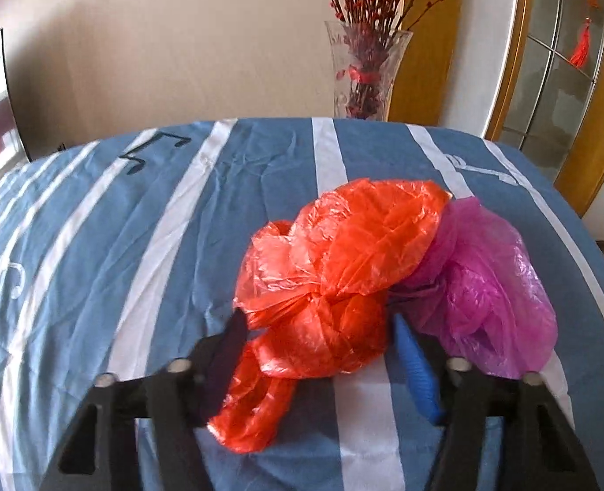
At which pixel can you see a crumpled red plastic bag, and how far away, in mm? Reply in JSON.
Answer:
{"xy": [344, 267], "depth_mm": 114}

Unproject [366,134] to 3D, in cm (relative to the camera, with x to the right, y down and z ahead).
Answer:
(7.8, -13.7, 30.9)

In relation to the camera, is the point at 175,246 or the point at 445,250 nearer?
the point at 445,250

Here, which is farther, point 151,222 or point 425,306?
point 151,222

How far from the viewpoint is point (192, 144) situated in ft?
0.98

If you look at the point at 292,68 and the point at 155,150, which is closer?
the point at 155,150

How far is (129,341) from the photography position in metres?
0.13

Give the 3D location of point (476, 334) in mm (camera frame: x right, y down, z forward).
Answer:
(94, 49, 119)

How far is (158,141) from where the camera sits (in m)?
0.31

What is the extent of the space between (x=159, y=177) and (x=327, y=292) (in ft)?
0.76

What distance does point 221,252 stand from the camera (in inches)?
7.07

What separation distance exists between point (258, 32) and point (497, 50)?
0.69 metres

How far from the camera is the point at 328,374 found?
10.8cm

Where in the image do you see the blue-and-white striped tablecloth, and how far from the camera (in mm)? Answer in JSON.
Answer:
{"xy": [167, 245], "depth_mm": 185}

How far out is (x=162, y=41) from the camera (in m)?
0.51

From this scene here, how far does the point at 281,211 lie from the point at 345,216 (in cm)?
9.0

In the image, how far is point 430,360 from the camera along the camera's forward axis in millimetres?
75

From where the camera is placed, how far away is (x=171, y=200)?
0.725 ft

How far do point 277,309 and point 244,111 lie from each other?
72.5 cm

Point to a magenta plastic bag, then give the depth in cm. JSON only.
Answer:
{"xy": [485, 284], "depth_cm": 11.8}
